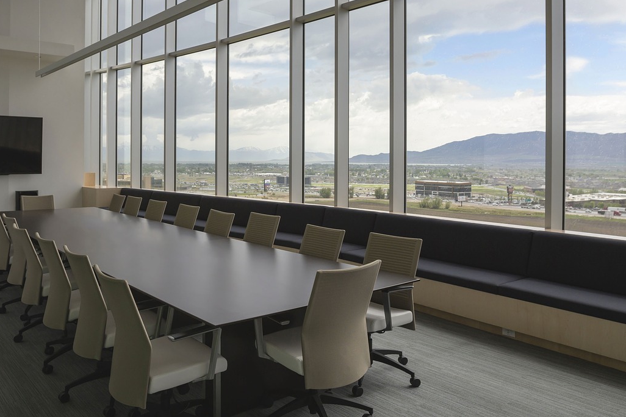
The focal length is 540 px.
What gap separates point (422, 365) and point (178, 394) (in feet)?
5.96

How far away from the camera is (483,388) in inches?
151

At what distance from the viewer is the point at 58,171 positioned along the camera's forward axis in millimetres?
11612

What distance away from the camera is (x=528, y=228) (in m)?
5.41

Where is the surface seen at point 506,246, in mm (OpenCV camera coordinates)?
(1848, 347, 5401)

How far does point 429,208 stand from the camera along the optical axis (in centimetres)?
654

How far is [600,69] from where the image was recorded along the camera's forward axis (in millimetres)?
5162

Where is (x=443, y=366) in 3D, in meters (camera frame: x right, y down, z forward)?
(0.96, 1.16, 4.23)

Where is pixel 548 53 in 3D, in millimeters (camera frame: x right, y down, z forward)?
(2274, -1516, 5276)

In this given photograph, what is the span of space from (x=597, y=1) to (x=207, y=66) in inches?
249

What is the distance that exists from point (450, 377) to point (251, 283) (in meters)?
1.59

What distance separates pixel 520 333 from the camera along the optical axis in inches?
189

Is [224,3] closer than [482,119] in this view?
No

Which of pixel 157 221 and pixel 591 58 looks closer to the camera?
pixel 591 58

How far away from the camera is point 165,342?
3152 mm

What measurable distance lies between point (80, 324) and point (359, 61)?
4983 mm

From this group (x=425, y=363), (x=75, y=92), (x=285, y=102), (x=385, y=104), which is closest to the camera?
(x=425, y=363)

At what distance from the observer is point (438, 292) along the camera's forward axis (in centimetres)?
536

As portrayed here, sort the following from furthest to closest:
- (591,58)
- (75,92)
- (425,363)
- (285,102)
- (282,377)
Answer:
(75,92)
(285,102)
(591,58)
(425,363)
(282,377)

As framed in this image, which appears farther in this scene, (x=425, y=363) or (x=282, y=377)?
(x=425, y=363)

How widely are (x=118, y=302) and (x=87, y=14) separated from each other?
11.6m

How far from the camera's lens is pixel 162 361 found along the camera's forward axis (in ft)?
9.47

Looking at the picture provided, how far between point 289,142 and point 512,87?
3.36 m
